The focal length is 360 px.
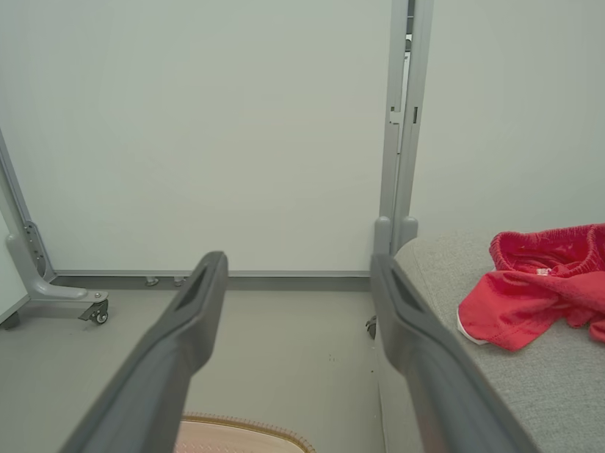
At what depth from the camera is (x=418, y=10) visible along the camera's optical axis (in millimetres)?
738

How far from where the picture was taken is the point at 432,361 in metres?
0.074

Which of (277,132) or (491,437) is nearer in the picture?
(491,437)

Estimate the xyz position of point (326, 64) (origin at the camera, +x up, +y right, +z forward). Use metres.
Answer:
(0.350, 0.051, 0.787)

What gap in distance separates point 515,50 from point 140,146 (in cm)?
86.0

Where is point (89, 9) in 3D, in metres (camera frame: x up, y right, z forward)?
(0.471, -0.462, 0.749)

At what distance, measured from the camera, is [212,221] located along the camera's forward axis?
94.0 centimetres

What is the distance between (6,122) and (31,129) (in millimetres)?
67

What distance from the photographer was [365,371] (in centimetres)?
75.3

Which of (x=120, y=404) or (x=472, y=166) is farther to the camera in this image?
(x=472, y=166)

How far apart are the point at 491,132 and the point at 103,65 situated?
888mm

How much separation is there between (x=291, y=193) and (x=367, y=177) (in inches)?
7.42

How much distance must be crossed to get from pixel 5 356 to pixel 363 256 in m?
0.926

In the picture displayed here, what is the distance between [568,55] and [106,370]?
1190mm

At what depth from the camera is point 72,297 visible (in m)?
0.894

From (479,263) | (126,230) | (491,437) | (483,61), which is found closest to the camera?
(491,437)

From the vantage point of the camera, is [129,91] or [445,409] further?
[129,91]

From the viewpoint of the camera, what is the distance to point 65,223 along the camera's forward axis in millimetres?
955

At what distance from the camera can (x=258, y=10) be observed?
2.453ft

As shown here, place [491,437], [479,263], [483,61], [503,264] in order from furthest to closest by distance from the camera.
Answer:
[483,61], [479,263], [503,264], [491,437]

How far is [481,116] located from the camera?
80.6 centimetres

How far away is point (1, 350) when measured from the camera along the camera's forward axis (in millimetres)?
835

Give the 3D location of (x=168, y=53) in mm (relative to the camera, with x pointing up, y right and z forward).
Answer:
(383, -297, 784)
